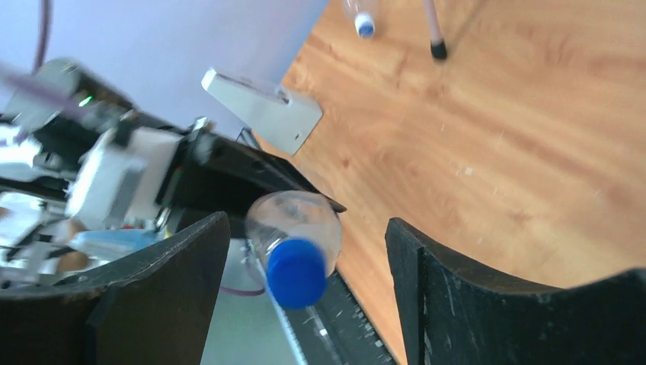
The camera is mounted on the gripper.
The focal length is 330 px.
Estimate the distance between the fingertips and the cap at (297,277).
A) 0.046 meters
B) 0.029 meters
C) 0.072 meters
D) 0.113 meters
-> B
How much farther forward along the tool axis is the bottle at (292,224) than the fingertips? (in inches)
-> 0.9 inches
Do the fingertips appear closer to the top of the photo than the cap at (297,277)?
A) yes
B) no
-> A
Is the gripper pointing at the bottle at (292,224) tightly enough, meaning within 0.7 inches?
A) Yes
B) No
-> B
